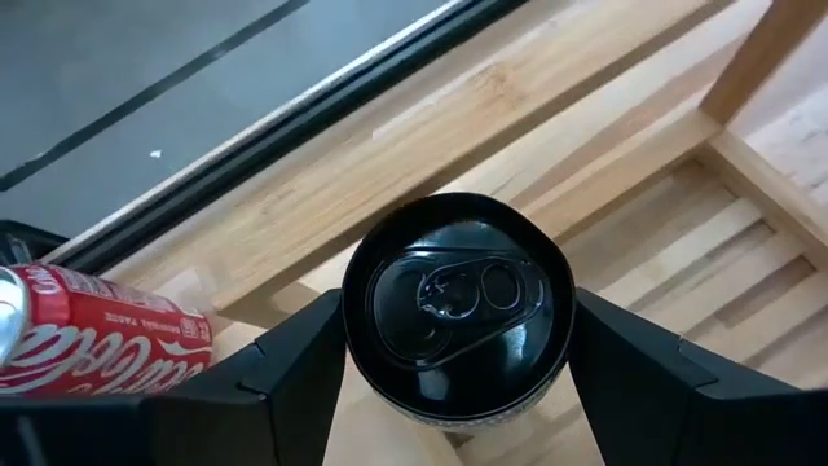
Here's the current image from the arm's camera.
- Q: in the gripper's own frame, how should the end effector translate to align with the red can at x=96, y=337?
- Getting the TCP in line with the red can at x=96, y=337 takes 15 cm to the left and 5 cm down.
- Report the black-topped can at x=458, y=290's offset above or below the gripper's aim line in the end effector's frame.
- The up/down move of the end effector in its own frame that lines it up with the black-topped can at x=458, y=290 is 1 cm up.
- If the end effector travels 8 cm straight along where it's pointed, does it stop short of the red can at x=96, y=337? Return a boolean.
- false
- Tell me how far into the scene the black-topped can at x=458, y=290 sits, measured from the camera.
- Along the camera's viewing axis, the black-topped can at x=458, y=290 is 10 cm out.
